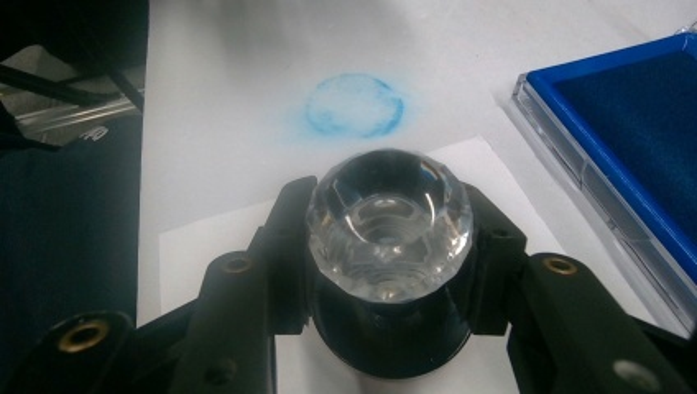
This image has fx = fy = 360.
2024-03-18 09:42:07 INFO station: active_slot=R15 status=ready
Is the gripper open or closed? Closed around an object
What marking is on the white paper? A blue ink ring
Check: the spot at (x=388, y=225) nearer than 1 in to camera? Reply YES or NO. NO.
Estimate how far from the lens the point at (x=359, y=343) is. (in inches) Approximately 3.2 in.
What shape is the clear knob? Round and faceted
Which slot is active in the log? The active slot is R15.
